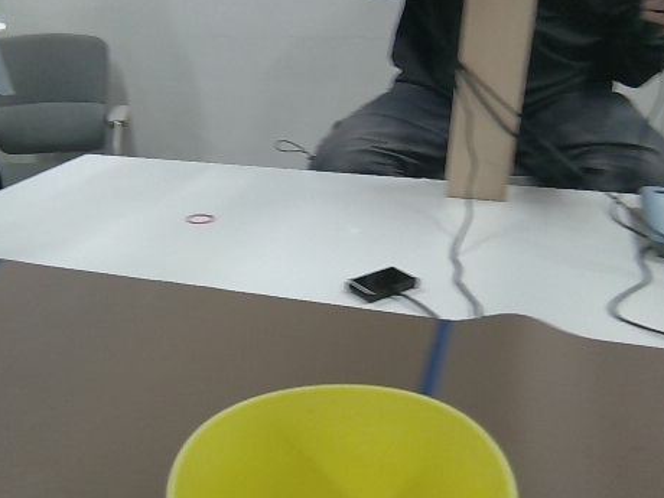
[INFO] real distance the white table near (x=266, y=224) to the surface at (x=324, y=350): 42 centimetres
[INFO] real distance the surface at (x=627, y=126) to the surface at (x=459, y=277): 49 centimetres
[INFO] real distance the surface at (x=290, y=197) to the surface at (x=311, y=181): 7 centimetres
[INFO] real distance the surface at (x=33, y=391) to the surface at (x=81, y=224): 49 centimetres
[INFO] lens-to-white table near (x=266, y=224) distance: 87 centimetres
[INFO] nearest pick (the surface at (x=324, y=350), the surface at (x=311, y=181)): The surface at (x=324, y=350)
